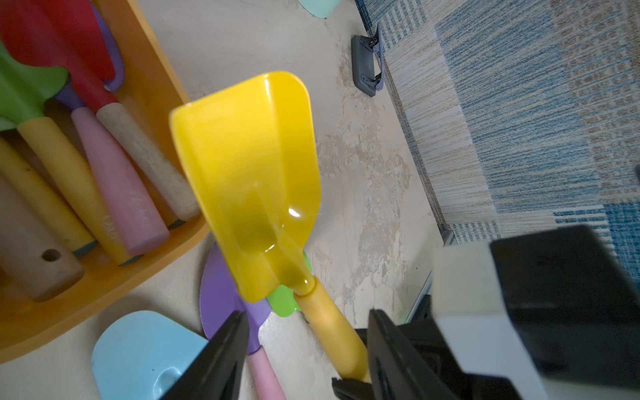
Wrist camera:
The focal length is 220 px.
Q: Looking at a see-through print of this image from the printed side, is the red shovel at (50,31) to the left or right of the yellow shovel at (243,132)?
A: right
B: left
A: B
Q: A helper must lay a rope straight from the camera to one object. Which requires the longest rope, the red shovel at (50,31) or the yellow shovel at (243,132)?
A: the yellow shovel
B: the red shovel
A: B
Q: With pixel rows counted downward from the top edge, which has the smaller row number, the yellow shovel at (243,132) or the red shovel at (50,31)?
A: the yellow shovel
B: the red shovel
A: B
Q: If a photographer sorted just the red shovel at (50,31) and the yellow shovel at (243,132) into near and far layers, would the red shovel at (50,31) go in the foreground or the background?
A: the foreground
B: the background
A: B
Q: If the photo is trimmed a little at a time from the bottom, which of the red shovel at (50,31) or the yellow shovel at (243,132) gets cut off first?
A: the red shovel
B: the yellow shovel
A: B
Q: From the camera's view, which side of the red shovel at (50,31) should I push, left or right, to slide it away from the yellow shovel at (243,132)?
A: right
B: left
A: A
